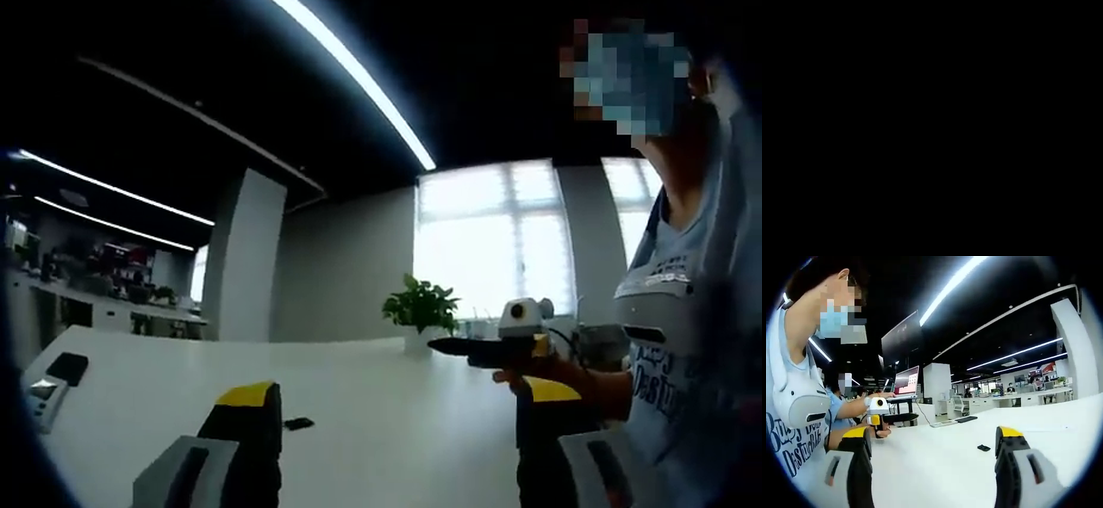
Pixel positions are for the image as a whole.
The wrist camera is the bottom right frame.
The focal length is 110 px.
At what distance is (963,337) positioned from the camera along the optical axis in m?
3.232

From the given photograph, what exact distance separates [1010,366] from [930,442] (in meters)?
5.772

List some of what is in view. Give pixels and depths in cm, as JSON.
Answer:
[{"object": "table", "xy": [940, 466], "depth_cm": 20.4}, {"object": "keyboard", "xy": [947, 423], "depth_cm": 61.5}, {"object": "monitor", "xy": [905, 382], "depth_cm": 93.8}]

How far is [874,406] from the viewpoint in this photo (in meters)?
0.332

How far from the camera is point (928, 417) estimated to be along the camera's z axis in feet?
6.800

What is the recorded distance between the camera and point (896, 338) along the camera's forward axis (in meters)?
0.925

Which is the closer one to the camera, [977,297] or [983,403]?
[977,297]

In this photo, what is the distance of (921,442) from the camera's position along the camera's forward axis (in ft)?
1.194

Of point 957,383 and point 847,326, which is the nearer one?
point 847,326

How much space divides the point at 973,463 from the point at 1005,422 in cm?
37.8

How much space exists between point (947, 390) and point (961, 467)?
497.2cm

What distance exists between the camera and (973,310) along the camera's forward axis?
7.089 feet

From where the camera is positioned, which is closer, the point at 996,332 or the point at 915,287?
the point at 915,287

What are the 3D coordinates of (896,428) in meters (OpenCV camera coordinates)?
(-0.215, 0.268, 0.559)

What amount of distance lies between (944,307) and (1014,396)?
254.1 cm

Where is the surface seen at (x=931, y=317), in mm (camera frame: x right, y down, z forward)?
(-70, -1610, 2437)

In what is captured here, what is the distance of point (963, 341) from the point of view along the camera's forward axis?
358.8 cm

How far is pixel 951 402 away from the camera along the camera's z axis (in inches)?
149.56
